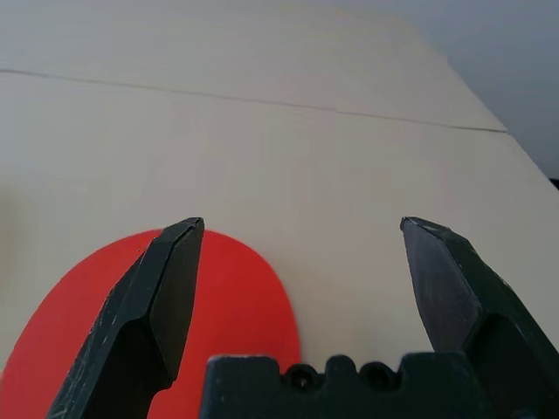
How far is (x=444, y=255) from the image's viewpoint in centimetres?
9.8

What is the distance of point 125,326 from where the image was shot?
0.071 meters

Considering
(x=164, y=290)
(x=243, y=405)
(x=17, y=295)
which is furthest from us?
(x=17, y=295)

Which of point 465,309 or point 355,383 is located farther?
point 465,309

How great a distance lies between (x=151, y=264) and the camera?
0.088m

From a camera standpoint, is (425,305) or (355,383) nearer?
(355,383)

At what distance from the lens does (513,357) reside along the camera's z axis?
7.4 cm

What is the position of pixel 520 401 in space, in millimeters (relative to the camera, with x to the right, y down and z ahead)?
(51, 40, 71)

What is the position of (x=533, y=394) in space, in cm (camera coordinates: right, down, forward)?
(5.2, 3.7, 6.9)

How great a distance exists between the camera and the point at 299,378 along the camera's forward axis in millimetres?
67

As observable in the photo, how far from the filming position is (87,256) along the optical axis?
0.724ft

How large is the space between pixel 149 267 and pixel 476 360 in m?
0.085

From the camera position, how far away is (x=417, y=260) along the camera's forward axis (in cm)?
11.4

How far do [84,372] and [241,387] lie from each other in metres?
0.029

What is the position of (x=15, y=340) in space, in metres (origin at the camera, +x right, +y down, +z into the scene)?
(-0.146, 0.074, 0.192)

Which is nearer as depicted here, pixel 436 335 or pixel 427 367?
pixel 427 367

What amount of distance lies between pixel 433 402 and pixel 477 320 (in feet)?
0.101

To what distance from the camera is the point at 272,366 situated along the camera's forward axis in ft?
0.211

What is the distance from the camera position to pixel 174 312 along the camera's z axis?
3.55 inches

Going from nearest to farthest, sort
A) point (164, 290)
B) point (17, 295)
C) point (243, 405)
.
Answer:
point (243, 405), point (164, 290), point (17, 295)

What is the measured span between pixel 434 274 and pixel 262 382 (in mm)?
66

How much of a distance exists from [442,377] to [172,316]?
63 mm
